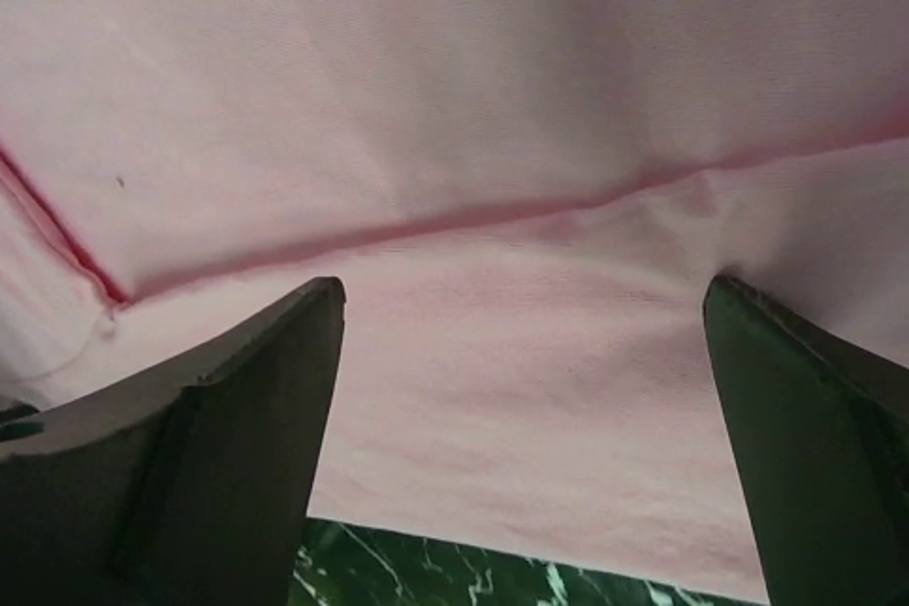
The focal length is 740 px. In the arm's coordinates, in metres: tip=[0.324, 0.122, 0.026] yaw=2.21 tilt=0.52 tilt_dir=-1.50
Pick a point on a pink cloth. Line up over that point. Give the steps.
Pink cloth: at (514, 36)
Where the gripper would land: (555, 252)
Error right in the image ~ -0.010 m
Error up in the image ~ 0.047 m
Image right, in the arm's axes = (cos(yaw), sin(yaw)) = (cos(2.21), sin(2.21)) = (-0.597, 0.803)
Image up, in the arm's axes = (-sin(yaw), cos(yaw)) = (-0.803, -0.597)
Move = error right * image right + error up * image up = -0.010 * (-0.597, 0.803) + 0.047 * (-0.803, -0.597) = (-0.032, -0.036) m
New position = tip + move = (0.324, 0.122) + (-0.032, -0.036) = (0.292, 0.086) m
Length of the move = sqrt((-0.032)**2 + (-0.036)**2) = 0.048 m
Lined up before the move (within 0.02 m)? 0.048 >= 0.02, so no
